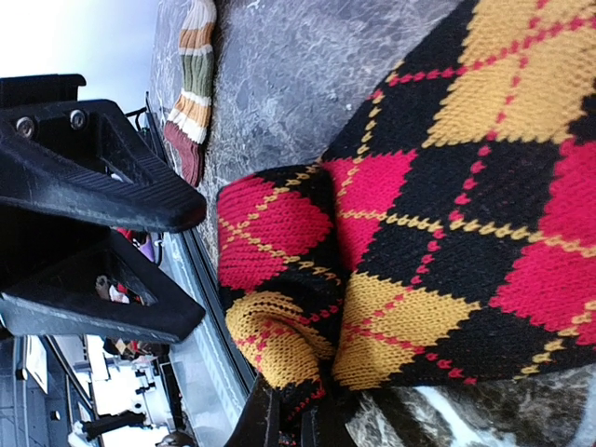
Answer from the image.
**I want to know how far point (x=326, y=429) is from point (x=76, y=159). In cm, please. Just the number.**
11

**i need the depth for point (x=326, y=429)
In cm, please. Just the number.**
6

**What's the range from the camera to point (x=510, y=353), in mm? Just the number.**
49

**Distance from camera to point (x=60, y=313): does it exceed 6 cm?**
Yes.

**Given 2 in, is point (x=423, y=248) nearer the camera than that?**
No.

